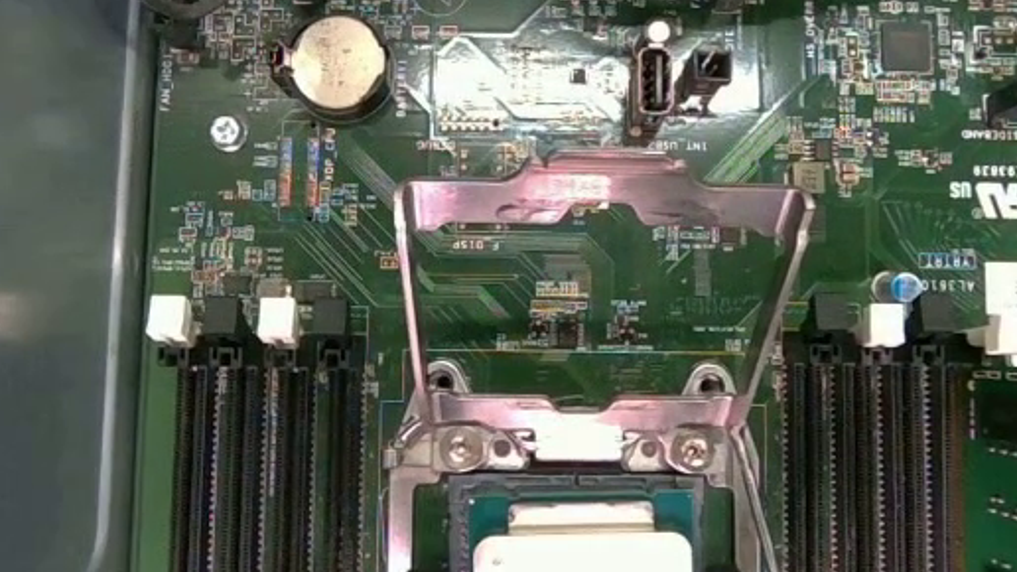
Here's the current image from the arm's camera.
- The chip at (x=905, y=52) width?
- ~1.1 cm.
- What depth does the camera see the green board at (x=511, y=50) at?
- ~16.9 cm.
